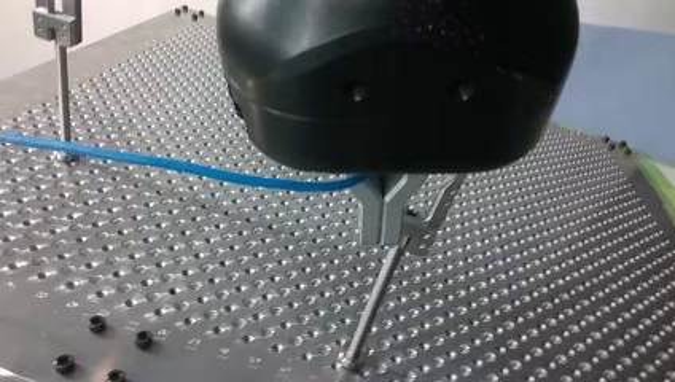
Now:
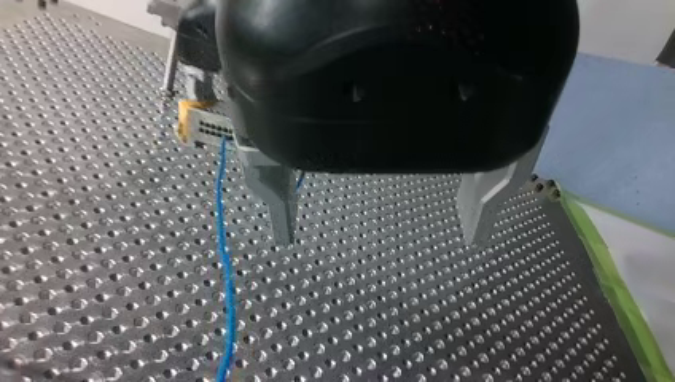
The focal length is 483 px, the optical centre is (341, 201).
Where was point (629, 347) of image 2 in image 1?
out of view
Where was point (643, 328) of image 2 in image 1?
out of view
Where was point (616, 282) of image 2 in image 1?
out of view
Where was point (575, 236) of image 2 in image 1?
[646, 182]
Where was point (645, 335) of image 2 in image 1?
out of view
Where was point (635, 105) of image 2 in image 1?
out of view
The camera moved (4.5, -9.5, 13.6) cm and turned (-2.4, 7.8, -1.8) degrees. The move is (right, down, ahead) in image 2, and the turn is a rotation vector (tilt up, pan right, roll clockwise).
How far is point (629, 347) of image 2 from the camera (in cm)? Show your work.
In image 1: out of view, so can't triangulate
Depth ≈ 49.3 cm
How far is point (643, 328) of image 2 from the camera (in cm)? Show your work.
In image 1: out of view, so can't triangulate
Depth ≈ 53.1 cm
